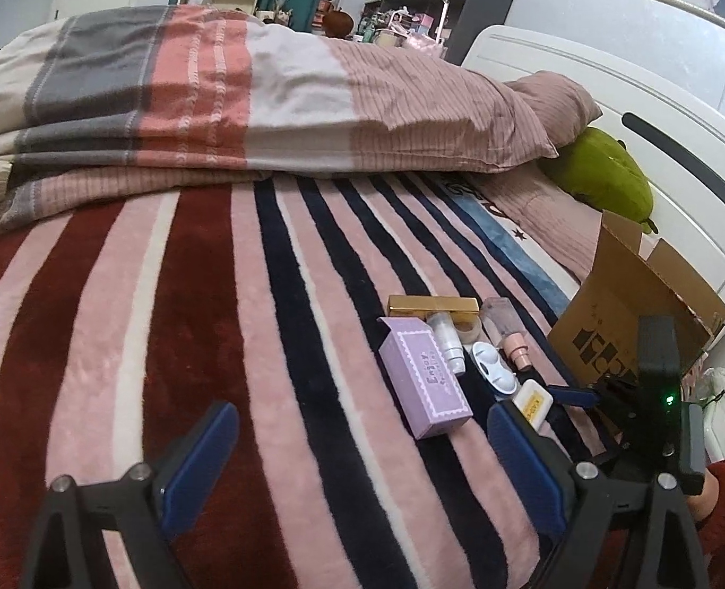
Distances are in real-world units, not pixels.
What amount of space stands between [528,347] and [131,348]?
38.4 cm

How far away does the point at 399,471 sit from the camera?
0.192m

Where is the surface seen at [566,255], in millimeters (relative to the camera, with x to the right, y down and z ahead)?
(374, -76, 512)

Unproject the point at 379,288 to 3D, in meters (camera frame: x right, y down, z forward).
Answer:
(0.018, -0.006, 0.335)

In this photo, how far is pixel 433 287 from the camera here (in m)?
0.364

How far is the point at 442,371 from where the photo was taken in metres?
0.237

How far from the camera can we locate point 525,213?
1.938 feet

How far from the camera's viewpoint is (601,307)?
0.279 m

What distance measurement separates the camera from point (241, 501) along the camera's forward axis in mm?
149

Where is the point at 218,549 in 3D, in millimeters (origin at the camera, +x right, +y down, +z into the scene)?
(-79, 136, 123)

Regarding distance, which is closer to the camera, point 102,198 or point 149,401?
point 149,401

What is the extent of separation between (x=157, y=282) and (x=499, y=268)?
1.428ft

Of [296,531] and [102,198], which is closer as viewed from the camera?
[296,531]

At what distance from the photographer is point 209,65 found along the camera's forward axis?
363 mm

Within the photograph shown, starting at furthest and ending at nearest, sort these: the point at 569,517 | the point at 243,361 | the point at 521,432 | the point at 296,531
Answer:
the point at 243,361
the point at 296,531
the point at 521,432
the point at 569,517

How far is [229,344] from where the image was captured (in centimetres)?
23.2

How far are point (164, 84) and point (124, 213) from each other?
0.190 meters

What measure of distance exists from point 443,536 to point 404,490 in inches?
1.68

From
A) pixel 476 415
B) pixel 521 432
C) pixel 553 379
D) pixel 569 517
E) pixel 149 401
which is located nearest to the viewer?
pixel 569 517

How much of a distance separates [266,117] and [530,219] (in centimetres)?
51.4

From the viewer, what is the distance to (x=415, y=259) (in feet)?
1.315

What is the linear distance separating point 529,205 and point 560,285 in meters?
0.208
